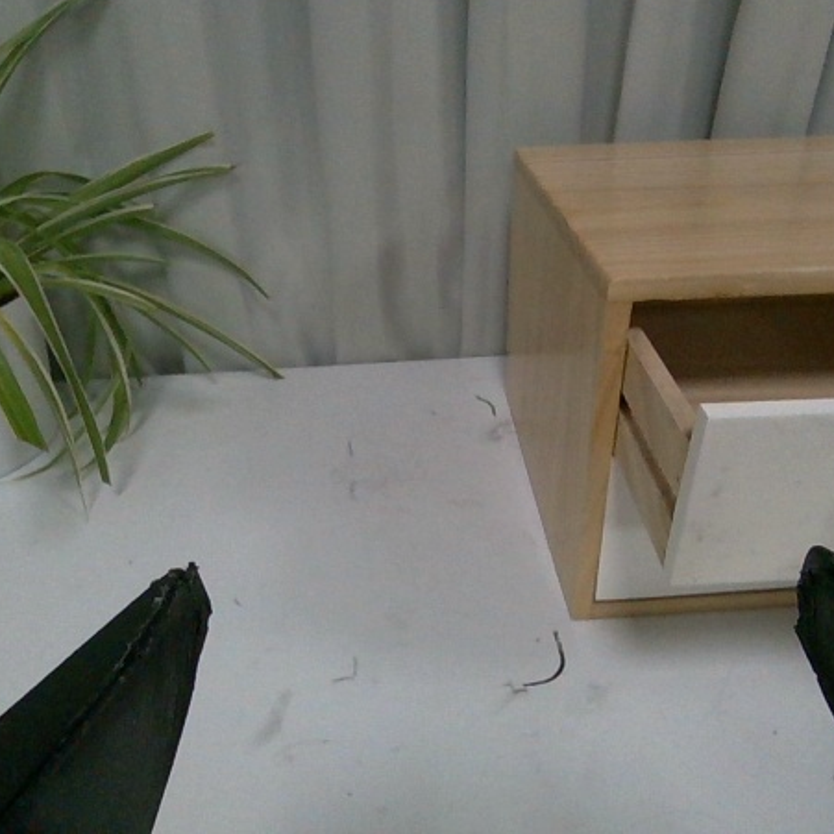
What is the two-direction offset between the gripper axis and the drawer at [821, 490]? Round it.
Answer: 14 centimetres to the right, 9 centimetres down.
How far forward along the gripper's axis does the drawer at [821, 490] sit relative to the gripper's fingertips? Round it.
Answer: About 13 centimetres.
